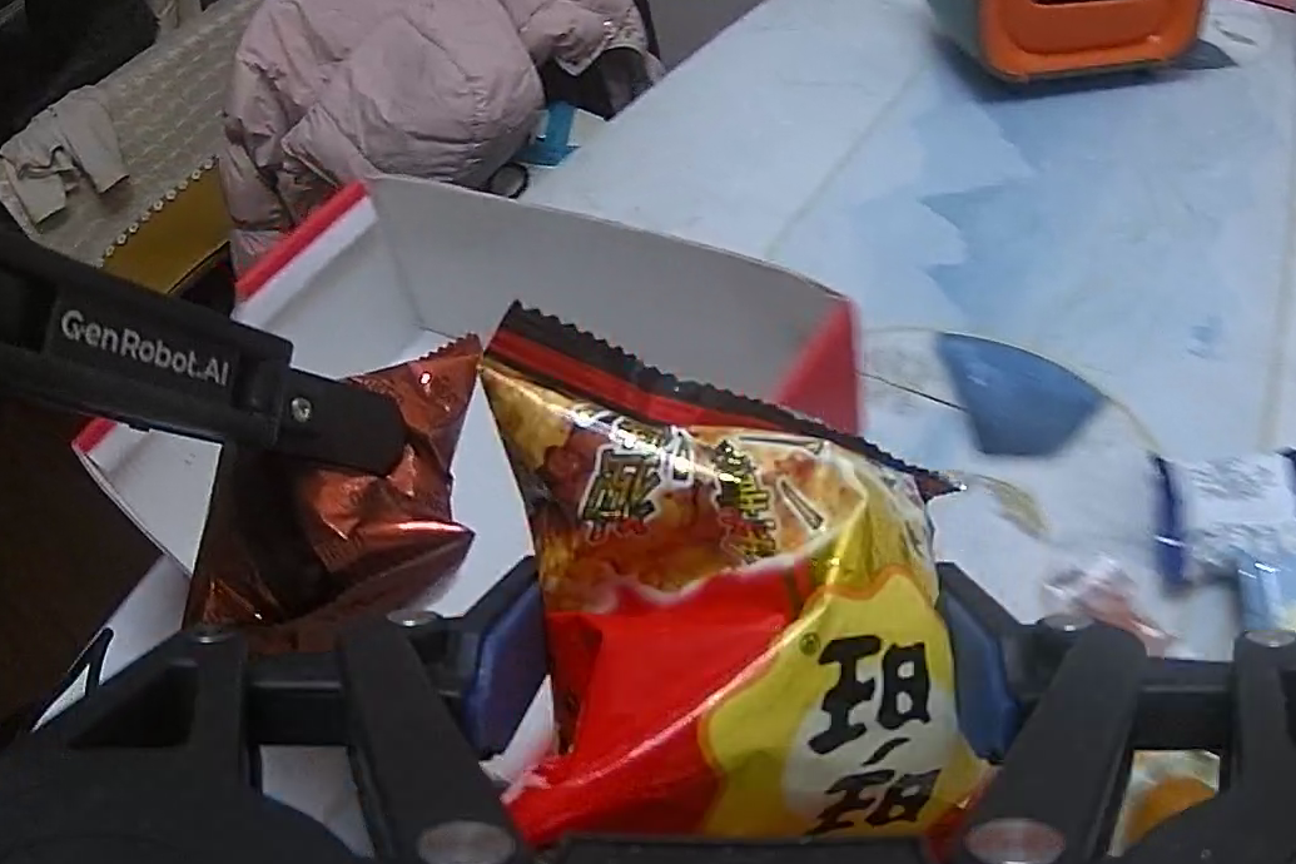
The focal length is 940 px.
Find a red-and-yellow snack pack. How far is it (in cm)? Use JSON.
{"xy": [739, 579], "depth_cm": 12.0}
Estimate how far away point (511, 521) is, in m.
0.418
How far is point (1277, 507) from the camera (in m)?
0.351
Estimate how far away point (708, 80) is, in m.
0.702
